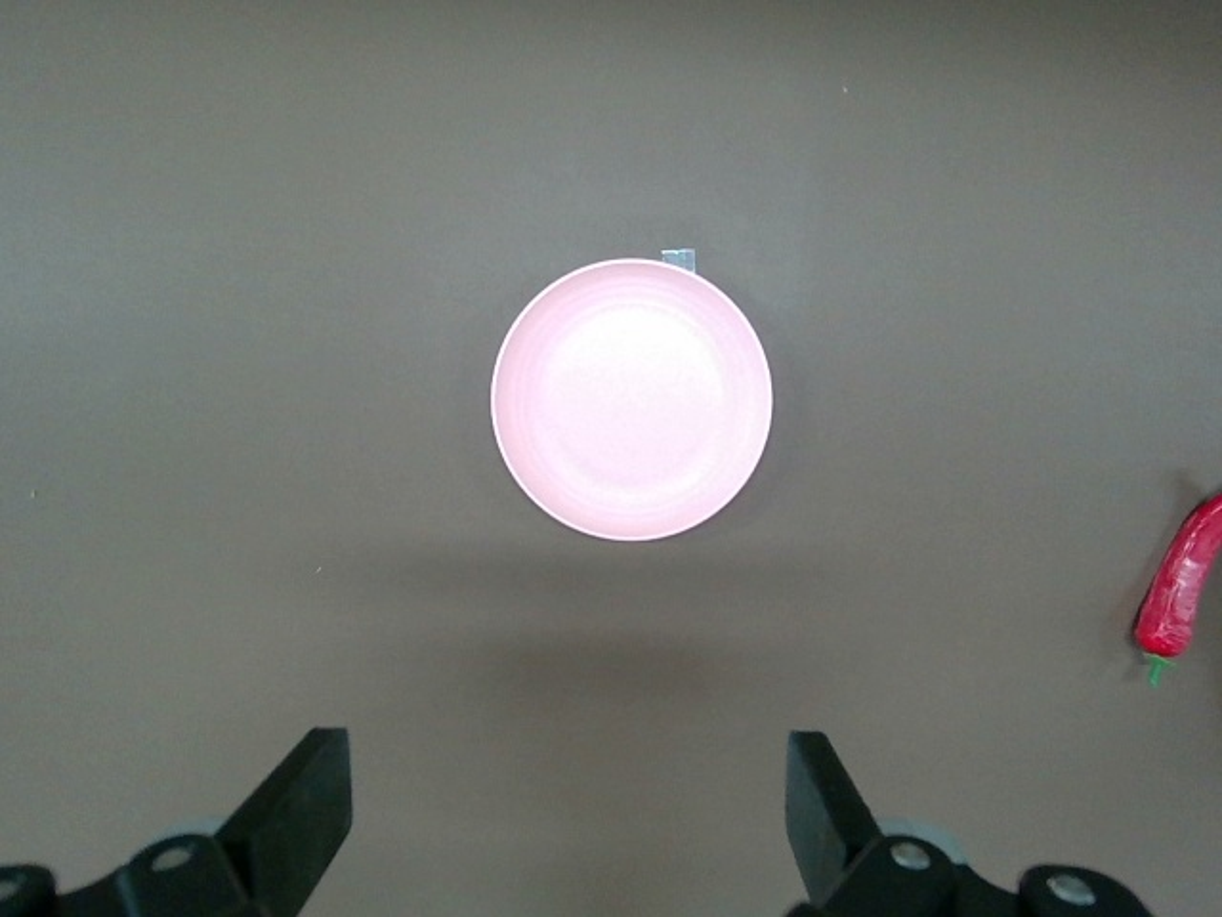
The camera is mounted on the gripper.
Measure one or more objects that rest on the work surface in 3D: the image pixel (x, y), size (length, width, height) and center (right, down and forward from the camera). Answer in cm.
pink plate: [631, 400]; [19.5, 19.3, 2.0]; [1.5, -4.1, 53.7] cm

